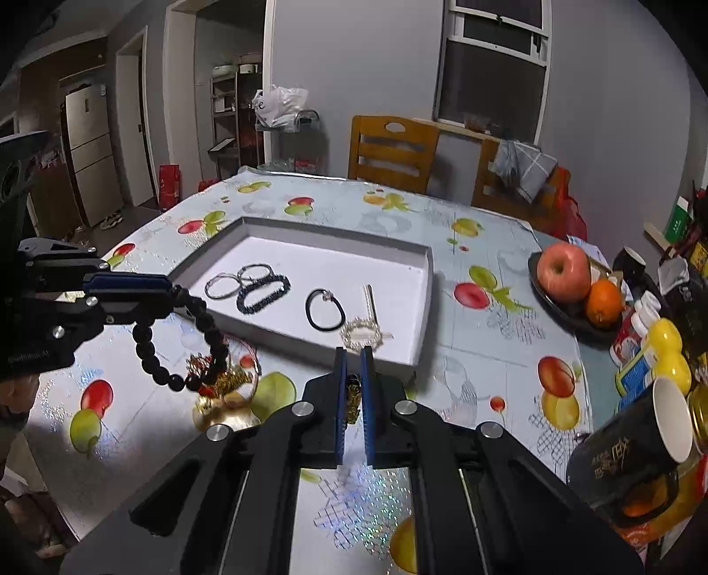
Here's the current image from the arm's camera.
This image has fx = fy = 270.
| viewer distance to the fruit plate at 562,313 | 28.2 cm |
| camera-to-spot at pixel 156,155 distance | 184.6 cm |
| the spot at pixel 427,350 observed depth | 26.7 cm |
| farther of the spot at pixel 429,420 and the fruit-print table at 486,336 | the fruit-print table at 486,336 |
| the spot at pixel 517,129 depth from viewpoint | 97.1 cm |
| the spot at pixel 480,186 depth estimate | 102.7 cm |
